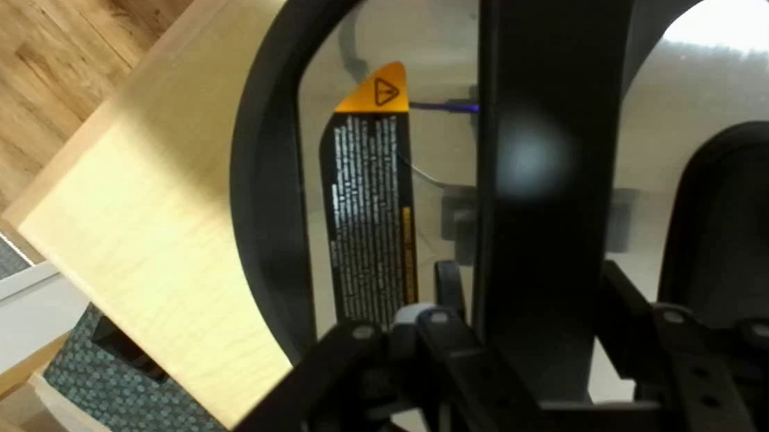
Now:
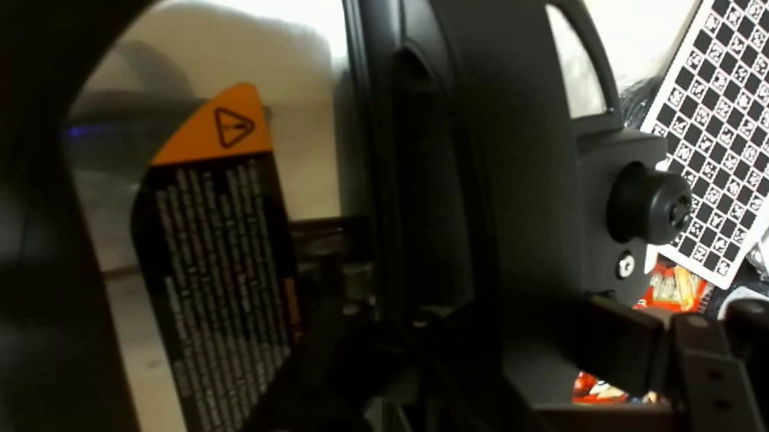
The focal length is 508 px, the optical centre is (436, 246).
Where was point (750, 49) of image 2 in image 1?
out of view
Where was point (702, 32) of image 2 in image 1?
out of view
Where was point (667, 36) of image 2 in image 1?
out of view
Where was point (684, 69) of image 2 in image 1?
out of view
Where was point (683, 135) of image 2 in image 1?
out of view
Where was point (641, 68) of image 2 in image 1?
out of view
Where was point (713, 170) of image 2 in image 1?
out of view
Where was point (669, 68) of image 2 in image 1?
out of view
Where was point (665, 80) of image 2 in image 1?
out of view
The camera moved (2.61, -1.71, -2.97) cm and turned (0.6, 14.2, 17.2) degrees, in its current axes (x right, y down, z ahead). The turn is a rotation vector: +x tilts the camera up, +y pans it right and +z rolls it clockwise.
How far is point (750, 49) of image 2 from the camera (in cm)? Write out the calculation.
In image 1: out of view, so can't triangulate
Depth ≈ 52.0 cm
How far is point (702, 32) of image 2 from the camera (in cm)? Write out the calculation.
In image 1: out of view, so can't triangulate
Depth ≈ 50.1 cm
